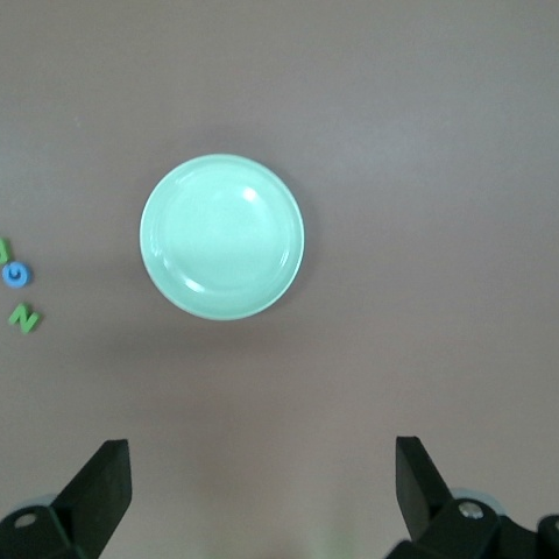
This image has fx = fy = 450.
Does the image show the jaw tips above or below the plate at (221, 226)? Below.
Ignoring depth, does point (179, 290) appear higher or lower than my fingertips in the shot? Higher.
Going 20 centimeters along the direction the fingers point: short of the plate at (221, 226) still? Yes.
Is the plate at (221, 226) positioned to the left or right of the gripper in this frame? left
